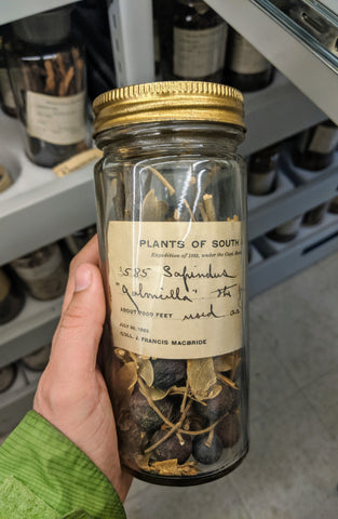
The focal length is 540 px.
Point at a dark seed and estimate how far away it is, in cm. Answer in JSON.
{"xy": [148, 412], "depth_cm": 23.8}
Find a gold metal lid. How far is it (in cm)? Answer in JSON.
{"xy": [169, 104], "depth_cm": 21.5}
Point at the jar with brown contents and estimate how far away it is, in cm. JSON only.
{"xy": [175, 276], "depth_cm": 22.2}
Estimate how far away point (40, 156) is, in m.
0.350
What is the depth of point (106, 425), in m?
0.268
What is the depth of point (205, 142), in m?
0.233
